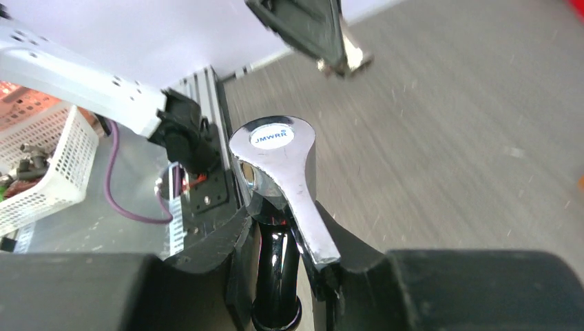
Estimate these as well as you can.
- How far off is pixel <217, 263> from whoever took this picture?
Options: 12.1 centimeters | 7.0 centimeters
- 7.0 centimeters
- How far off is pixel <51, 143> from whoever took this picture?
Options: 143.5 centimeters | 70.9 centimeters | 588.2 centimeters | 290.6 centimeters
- 70.9 centimeters
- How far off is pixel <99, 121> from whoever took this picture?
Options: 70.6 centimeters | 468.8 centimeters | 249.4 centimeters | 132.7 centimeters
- 70.6 centimeters
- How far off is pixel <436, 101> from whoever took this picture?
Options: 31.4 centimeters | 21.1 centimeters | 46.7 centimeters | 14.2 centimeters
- 46.7 centimeters
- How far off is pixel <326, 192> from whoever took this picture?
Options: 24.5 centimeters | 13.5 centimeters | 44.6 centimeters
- 44.6 centimeters
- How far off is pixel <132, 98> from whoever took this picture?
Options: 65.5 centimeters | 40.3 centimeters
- 40.3 centimeters
